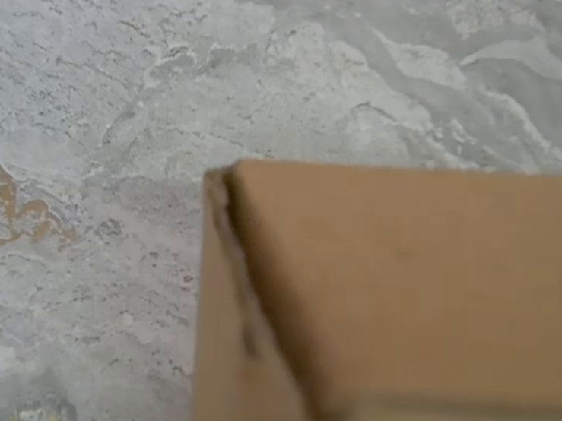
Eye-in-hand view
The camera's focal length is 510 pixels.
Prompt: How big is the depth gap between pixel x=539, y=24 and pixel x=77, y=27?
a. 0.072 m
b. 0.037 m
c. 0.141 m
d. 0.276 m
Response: b

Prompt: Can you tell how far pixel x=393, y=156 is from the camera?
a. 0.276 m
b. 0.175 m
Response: b

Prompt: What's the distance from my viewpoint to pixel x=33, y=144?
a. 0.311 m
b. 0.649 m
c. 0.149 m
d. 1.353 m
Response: c

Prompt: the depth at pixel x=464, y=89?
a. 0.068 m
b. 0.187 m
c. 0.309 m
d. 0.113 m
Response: b

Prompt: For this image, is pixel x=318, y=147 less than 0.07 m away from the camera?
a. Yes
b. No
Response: b

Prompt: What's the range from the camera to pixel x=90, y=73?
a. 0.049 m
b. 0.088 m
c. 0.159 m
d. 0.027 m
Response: c

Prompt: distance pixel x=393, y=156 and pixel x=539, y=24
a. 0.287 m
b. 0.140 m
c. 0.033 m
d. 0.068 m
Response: d

